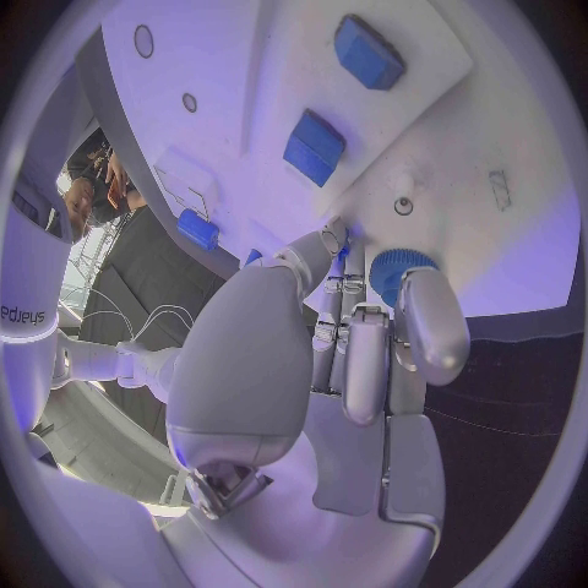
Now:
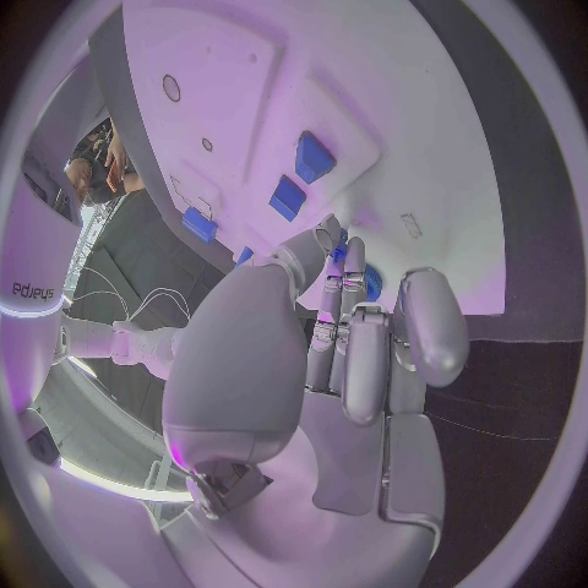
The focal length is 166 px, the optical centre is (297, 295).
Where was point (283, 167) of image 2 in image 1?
[306, 96]
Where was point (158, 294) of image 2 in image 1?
[163, 311]
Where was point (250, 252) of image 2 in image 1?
[258, 255]
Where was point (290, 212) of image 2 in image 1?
[324, 165]
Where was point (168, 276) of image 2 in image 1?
[177, 292]
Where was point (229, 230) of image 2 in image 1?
[232, 232]
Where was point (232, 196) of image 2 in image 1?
[230, 180]
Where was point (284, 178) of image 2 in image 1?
[309, 114]
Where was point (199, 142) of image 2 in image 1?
[179, 103]
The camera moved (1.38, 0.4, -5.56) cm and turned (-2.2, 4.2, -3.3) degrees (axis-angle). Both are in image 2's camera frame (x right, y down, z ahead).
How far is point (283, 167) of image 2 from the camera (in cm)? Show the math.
In image 1: (306, 96)
Lens distortion: too large to triangulate
Depth by eye ≈ 10.5 cm
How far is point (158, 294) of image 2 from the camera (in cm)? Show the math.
In image 1: (163, 311)
Lens distortion: too large to triangulate
Depth by eye ≈ 98.2 cm
